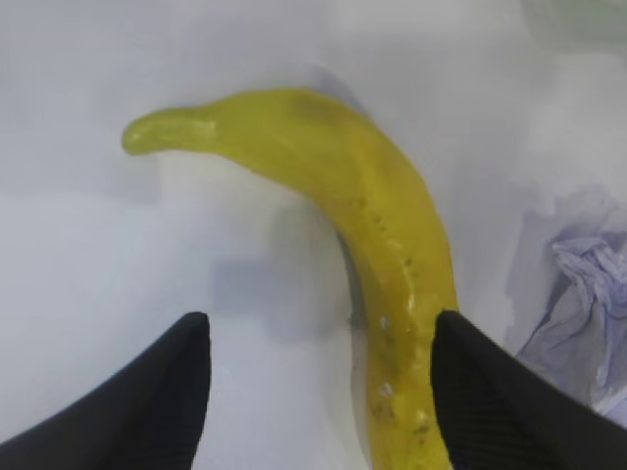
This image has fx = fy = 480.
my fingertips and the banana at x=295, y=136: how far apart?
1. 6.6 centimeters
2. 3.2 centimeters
1
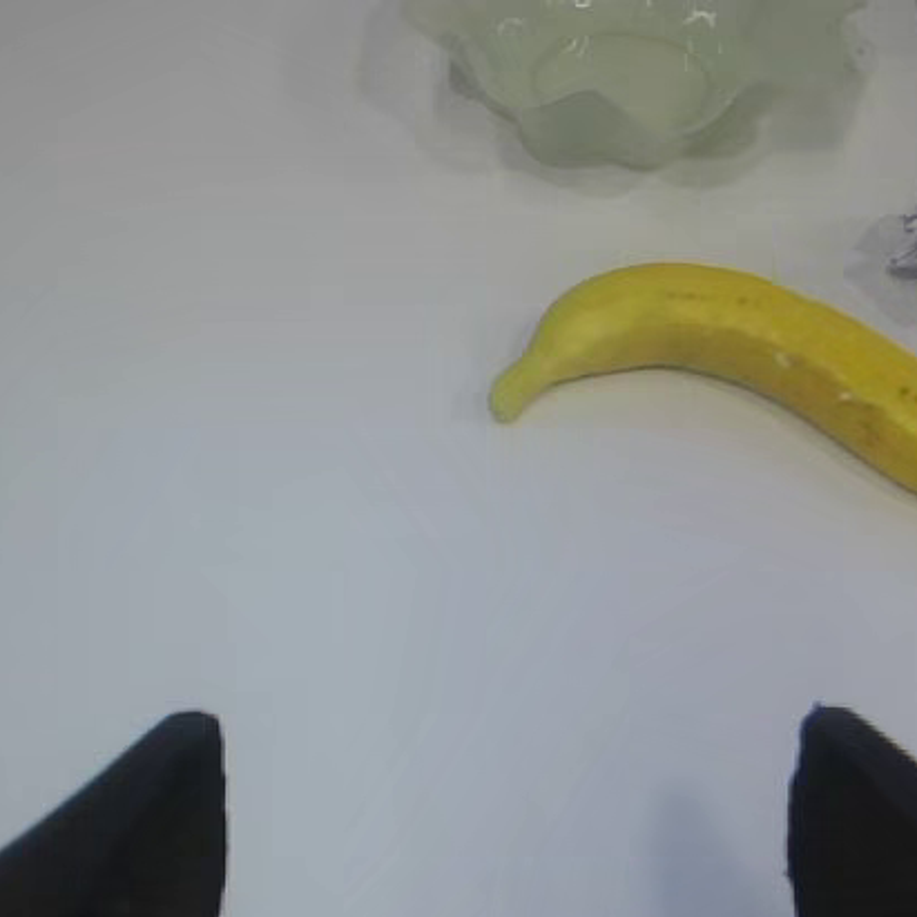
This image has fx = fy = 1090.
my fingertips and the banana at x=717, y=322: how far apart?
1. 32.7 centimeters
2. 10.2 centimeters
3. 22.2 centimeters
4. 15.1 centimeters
1
